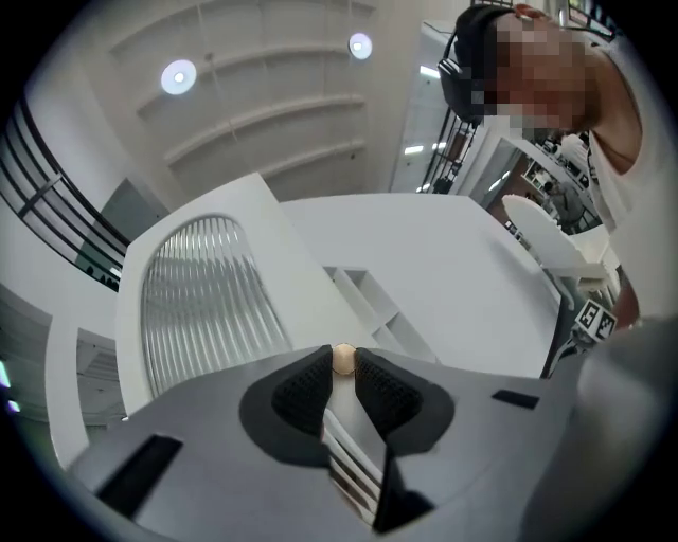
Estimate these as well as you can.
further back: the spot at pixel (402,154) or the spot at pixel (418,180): The spot at pixel (418,180)
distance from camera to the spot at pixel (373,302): 0.91 metres
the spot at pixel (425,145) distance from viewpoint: 4.15 metres
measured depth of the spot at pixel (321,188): 4.94 metres
